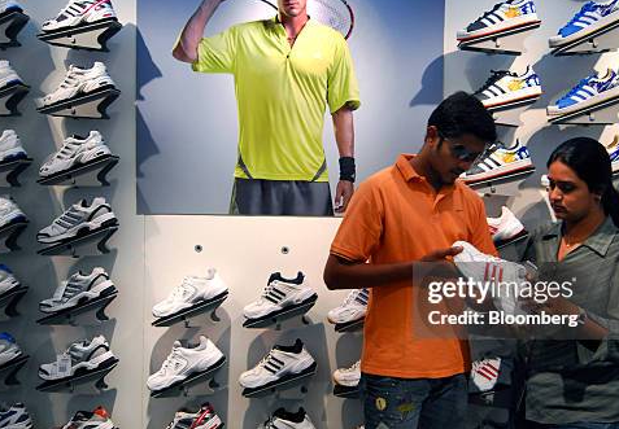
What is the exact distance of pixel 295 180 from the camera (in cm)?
346

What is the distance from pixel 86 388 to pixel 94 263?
2.33ft

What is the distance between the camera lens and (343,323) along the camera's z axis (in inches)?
128

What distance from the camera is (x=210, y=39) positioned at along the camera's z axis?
136 inches

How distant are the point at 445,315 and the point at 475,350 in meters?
0.53

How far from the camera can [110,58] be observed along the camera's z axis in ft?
11.7

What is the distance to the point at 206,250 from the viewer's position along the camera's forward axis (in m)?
3.54

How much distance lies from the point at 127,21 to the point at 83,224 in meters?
1.17

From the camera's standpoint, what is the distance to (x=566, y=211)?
79.5 inches

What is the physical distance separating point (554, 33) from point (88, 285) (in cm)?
292

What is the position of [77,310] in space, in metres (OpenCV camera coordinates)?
(-1.26, 0.52, 3.41)

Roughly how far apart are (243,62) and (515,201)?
1.70m

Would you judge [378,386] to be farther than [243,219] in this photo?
No

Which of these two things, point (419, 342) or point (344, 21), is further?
point (344, 21)

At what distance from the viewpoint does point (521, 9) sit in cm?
312

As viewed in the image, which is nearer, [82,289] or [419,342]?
[419,342]

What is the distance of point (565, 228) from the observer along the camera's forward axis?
6.78 feet

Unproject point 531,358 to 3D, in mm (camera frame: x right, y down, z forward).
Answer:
(732, 475, 1999)

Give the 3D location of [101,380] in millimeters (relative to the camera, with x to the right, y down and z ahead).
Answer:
(-1160, 930, 3517)

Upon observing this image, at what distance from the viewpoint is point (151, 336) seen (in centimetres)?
359

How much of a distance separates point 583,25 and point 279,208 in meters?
1.89
